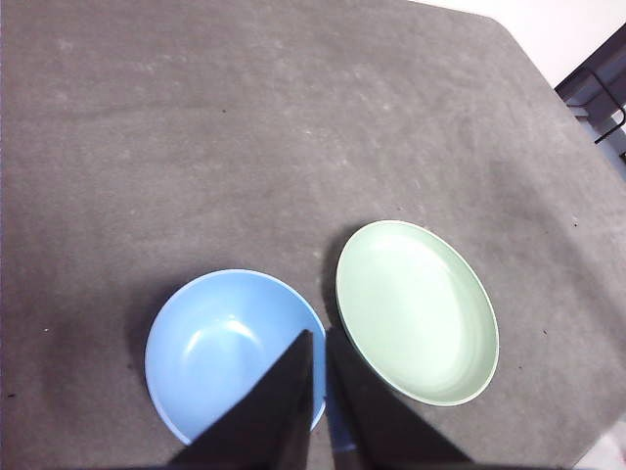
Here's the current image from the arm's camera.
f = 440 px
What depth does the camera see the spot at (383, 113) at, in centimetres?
65.3 centimetres
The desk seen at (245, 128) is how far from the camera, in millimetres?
510 millimetres
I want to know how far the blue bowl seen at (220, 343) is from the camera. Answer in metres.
0.365 metres
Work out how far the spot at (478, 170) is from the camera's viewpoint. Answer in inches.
27.1 inches
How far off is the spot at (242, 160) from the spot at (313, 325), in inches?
8.2 inches
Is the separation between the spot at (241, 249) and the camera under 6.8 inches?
nope
